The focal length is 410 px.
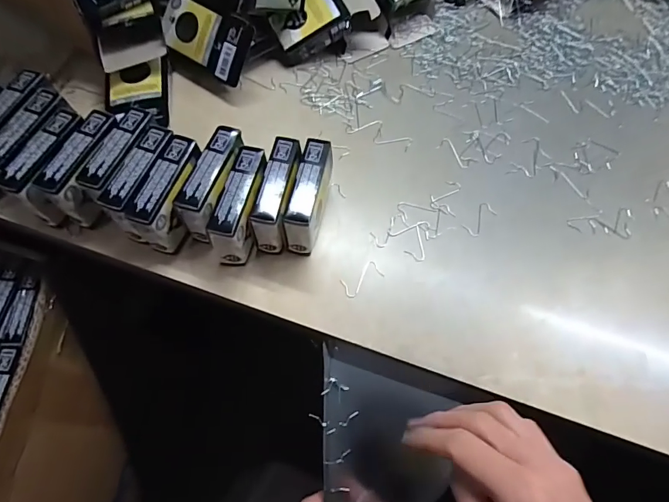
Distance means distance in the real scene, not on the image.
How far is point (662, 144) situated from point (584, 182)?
0.102 meters

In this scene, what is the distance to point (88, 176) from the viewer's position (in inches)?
11.15

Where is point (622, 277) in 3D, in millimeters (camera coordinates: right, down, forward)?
(240, 22, 345)

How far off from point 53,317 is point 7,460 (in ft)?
0.367

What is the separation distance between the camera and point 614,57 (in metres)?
0.451

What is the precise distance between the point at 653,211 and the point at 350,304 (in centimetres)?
29.2

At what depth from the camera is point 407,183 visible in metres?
0.368

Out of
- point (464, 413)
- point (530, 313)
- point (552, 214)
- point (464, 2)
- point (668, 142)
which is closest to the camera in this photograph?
point (464, 413)

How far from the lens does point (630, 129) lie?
0.411m

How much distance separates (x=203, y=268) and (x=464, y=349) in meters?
0.209

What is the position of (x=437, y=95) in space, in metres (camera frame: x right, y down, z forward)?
(0.102, -0.155, 0.410)

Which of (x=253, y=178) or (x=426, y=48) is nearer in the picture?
(x=253, y=178)

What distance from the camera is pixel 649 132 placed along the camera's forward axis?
41.1cm

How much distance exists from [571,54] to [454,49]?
0.129m

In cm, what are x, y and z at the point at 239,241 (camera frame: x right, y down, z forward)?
(-6.7, -0.6, 29.1)

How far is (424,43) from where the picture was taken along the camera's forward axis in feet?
1.443

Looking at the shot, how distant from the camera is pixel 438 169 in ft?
1.234

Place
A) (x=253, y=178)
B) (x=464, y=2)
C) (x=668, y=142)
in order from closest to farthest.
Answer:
(x=253, y=178), (x=668, y=142), (x=464, y=2)

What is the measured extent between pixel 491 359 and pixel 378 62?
306 millimetres

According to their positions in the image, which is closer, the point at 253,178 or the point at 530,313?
the point at 253,178

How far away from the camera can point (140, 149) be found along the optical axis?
0.967ft

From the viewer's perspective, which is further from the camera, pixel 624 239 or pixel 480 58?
pixel 480 58

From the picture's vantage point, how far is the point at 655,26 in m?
0.479
